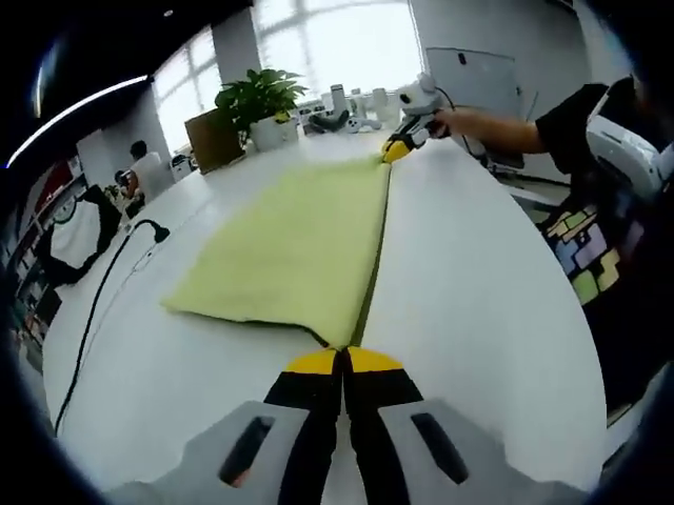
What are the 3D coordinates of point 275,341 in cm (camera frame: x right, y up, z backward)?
(-4.9, -6.5, -14.2)

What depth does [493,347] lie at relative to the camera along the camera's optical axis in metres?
0.109

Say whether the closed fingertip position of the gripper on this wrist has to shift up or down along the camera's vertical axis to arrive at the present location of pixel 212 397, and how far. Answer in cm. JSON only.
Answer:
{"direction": "down", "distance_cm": 5.1}

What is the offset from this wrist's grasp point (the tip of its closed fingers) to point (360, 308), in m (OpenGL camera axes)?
(0.013, 0.009, -0.026)

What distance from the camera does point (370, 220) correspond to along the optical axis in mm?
234

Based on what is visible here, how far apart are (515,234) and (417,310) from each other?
151 mm

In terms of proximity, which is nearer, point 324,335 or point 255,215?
point 324,335

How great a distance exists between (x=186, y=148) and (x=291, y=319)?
155.22 inches

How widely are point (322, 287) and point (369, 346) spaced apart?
0.059m

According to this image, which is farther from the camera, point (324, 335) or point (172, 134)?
point (172, 134)

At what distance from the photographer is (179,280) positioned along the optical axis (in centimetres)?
21.4

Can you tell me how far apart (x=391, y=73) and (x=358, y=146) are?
6.459 ft

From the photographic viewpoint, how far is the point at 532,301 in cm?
12.4

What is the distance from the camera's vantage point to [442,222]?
0.726 ft

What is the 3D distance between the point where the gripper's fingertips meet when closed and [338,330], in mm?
12

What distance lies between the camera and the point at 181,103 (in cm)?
216.3

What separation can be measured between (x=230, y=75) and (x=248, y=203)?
9.468 feet

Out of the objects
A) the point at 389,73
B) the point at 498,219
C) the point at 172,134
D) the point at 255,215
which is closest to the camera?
the point at 498,219

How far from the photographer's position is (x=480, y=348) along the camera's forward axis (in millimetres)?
112

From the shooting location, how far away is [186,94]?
6.740 ft

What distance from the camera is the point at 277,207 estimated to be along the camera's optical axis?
29.9cm

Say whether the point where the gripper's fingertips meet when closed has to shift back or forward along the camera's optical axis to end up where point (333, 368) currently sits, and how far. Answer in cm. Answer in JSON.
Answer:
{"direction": "back", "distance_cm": 3.7}

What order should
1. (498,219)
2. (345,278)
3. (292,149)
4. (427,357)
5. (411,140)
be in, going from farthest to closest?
(292,149) → (411,140) → (498,219) → (345,278) → (427,357)

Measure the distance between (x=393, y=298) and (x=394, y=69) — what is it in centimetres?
244.3

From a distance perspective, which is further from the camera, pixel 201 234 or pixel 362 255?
pixel 201 234

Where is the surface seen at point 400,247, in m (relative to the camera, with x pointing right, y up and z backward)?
(0.051, 0.002, -0.200)

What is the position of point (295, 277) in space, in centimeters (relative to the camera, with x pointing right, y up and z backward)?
(-4.2, -2.3, -18.4)
